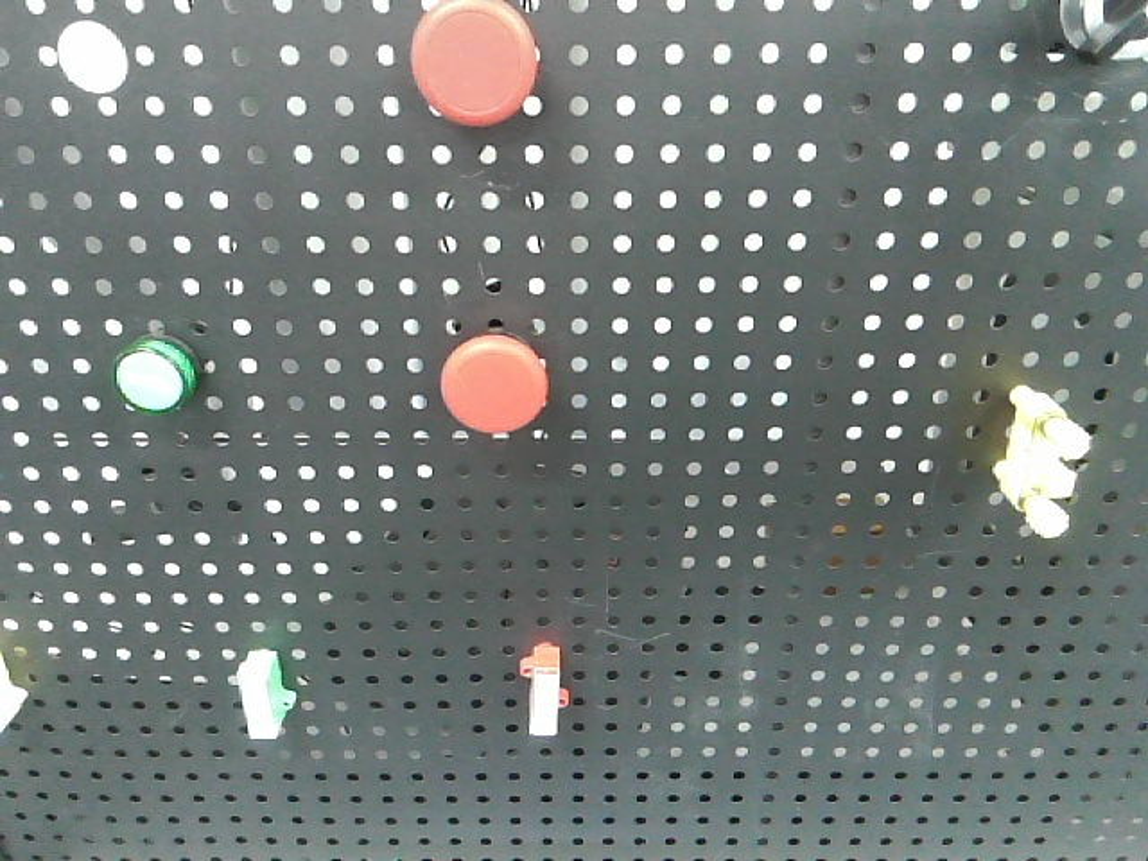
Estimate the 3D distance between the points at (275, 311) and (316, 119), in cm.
7.2
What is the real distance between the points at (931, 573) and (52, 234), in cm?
37.5
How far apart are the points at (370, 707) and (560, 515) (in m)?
0.139
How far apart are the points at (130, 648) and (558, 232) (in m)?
0.274
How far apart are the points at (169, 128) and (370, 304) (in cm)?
8.8
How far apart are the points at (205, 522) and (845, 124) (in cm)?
29.5
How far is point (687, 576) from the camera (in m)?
0.385
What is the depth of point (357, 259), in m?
0.321
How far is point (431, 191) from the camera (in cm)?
31.0
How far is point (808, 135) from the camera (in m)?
0.305
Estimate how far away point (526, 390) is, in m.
0.321
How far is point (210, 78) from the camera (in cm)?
29.4
